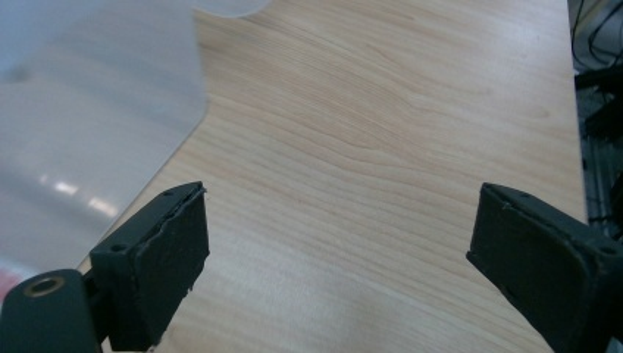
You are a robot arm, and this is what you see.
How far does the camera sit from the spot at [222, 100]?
203 millimeters
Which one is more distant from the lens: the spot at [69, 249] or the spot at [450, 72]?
the spot at [450, 72]
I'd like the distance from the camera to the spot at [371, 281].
153 millimeters
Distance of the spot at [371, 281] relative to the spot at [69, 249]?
140 millimeters
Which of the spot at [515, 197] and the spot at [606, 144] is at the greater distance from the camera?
the spot at [606, 144]
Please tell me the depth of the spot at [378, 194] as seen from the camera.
179 millimeters
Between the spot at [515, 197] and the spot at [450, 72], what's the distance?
189 millimeters
